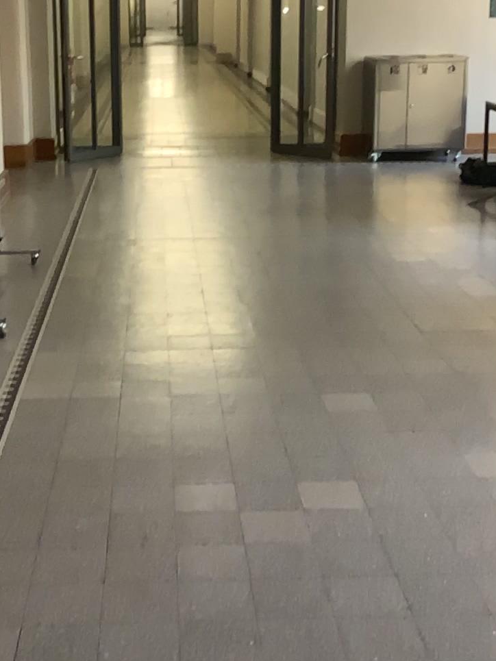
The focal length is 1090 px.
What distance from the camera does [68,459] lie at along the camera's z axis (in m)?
3.77

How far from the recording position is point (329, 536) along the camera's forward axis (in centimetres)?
330

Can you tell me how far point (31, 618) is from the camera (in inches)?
113

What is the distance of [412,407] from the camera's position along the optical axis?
4249 mm

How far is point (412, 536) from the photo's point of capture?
3.31 m

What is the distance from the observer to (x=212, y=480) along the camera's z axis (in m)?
3.64

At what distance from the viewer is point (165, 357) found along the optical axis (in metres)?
4.77

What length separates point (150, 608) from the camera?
2915mm

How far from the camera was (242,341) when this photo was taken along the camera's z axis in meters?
4.97
